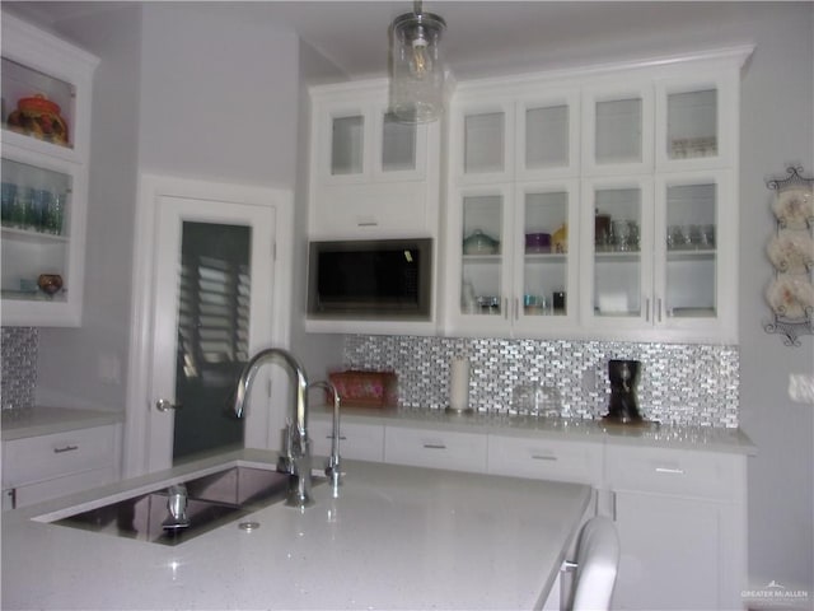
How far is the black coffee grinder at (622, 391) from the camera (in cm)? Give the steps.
Edge pixels: (627, 359), (624, 424)
Actual span ~ 30.7 cm
Apparent span = sqrt((627 - 624)**2 + (424 - 359)**2) = 65 px
Focal length ~ 610 px
Depth = focal length * actual span / apparent span = 610 * 30.7 / 65 = 288.1 cm
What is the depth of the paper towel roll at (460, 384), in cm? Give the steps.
Edge pixels: (460, 356), (458, 413)
Actual span ~ 29.3 cm
Apparent span = sqrt((460 - 458)**2 + (413 - 356)**2) = 57 px
Depth = focal length * actual span / apparent span = 610 * 29.3 / 57 = 313.6 cm
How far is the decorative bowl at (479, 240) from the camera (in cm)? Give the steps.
Edge pixels: (462, 242), (499, 242)
Actual span ~ 18.9 cm
Apparent span = 499 - 462 = 37 px
Depth = focal length * actual span / apparent span = 610 * 18.9 / 37 = 311.6 cm
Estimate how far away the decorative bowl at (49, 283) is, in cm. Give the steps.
Edge pixels: (36, 283), (63, 283)
Actual span ~ 12.3 cm
Apparent span = 63 - 36 = 27 px
Depth = focal length * actual span / apparent span = 610 * 12.3 / 27 = 277.9 cm
